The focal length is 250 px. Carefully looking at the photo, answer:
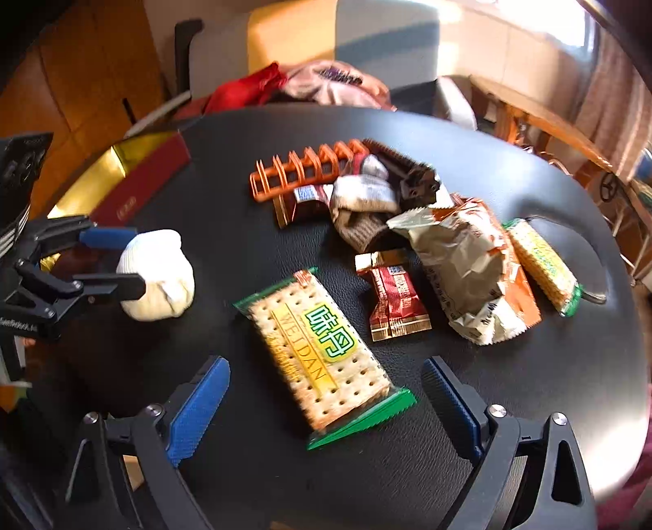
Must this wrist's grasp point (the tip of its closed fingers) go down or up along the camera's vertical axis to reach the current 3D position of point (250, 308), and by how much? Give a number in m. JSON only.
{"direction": "up", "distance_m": 0.022}

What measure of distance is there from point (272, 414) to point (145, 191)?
0.311m

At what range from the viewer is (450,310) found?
0.465 ft

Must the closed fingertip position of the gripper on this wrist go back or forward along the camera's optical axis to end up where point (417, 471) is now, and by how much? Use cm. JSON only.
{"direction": "back", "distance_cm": 2.2}

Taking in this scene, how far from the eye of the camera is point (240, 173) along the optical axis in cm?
27.1

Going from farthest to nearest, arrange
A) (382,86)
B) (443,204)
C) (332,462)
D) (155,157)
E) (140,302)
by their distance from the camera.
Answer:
(382,86) → (155,157) → (443,204) → (140,302) → (332,462)

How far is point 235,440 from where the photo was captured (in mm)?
124

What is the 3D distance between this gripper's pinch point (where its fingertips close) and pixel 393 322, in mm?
48

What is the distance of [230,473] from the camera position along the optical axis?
11.2cm

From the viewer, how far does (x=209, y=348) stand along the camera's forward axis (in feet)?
0.518

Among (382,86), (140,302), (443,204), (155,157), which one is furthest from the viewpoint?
(382,86)

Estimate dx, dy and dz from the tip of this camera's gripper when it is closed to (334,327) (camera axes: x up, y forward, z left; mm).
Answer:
(13, 9, -4)

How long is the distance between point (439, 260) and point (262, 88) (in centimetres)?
71.6

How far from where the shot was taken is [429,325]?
0.149m

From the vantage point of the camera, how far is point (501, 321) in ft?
0.431

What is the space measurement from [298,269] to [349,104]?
48.3 cm

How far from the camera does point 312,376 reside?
0.126 metres

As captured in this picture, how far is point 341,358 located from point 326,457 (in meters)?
0.060

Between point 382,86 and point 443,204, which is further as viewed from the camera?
point 382,86

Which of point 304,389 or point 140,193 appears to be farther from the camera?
point 140,193

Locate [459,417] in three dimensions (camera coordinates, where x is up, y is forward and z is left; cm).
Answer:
(-4.7, 7.1, -4.7)

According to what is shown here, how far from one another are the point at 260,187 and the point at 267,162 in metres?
0.062

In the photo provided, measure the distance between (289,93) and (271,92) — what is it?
0.228 feet

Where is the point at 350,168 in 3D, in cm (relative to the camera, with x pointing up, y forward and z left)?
(9.9, 19.7, -2.2)

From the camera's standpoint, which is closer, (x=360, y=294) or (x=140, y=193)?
(x=360, y=294)

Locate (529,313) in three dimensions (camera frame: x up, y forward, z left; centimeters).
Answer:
(-2.0, 13.5, -14.8)

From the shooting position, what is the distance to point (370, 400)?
12.1cm
